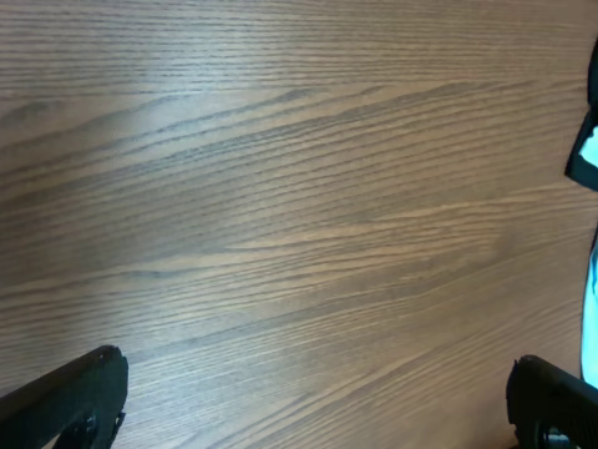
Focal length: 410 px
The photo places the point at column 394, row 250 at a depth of 15.7 inches.
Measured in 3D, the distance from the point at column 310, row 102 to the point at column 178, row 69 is 4.1 inches.
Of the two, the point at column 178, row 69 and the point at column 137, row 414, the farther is the point at column 137, row 414.
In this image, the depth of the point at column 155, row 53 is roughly 11.2 inches.
